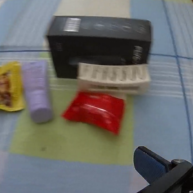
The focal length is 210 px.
Q1. the purple tube at (x=36, y=90), width
[a] 2.1 centimetres
[b] 5.7 centimetres
[c] 3.5 centimetres
[d] 9.3 centimetres
A1. c

Q2. Can you estimate how long the red packet at (x=94, y=111) is?
[a] 6.6 centimetres
[b] 1.3 centimetres
[c] 3.8 centimetres
[d] 2.2 centimetres
A2. a

Q3. Taking depth into account, what's the distance between the purple tube at (x=36, y=90) and the red packet at (x=94, y=111)?
[a] 12.6 centimetres
[b] 7.8 centimetres
A3. b

